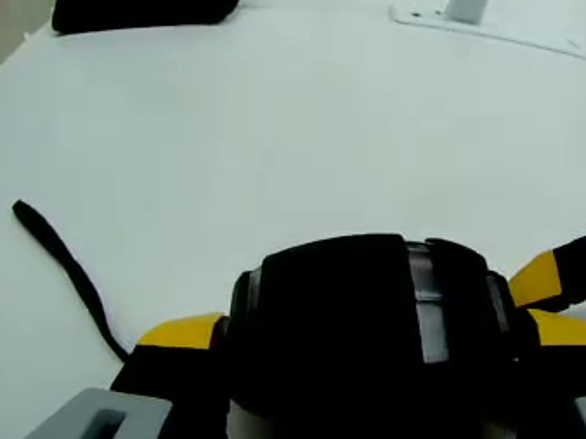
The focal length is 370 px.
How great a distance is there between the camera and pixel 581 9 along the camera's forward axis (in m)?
0.483

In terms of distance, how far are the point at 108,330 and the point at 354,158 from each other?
17.6 centimetres

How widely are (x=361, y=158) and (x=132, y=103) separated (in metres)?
0.188

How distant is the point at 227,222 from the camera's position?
0.665 ft

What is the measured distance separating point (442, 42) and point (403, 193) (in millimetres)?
223

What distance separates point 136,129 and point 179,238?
0.104 metres

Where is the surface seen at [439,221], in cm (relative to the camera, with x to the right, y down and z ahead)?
(8.3, 0.2, 19.7)

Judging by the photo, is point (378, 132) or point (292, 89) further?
point (292, 89)

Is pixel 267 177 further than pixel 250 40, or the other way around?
pixel 250 40

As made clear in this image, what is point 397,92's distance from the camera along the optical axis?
269 millimetres

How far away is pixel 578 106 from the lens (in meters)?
0.266

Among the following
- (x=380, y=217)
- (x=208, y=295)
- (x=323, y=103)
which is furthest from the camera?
(x=323, y=103)

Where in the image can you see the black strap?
[75,271]

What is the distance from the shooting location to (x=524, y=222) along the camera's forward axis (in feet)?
0.630

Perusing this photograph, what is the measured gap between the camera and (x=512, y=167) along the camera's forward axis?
8.65 inches

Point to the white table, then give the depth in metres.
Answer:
(358, 124), 0.247 metres

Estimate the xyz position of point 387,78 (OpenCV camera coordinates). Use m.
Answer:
(0.076, -0.116, 0.280)

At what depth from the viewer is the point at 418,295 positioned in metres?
0.080

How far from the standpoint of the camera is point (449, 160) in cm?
22.4
